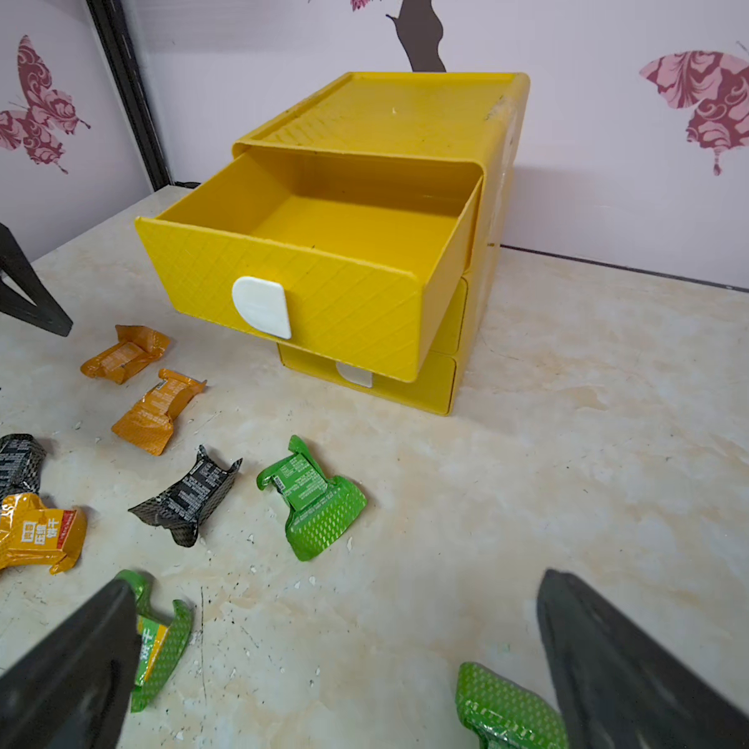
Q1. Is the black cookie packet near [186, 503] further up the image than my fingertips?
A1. yes

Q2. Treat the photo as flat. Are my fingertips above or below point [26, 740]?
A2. above

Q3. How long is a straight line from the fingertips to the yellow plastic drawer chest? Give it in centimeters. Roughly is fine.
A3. 16 centimeters

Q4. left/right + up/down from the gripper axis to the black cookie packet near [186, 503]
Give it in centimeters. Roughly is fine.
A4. left: 13 centimeters, down: 16 centimeters

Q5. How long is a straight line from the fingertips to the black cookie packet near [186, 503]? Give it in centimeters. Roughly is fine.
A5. 28 centimeters

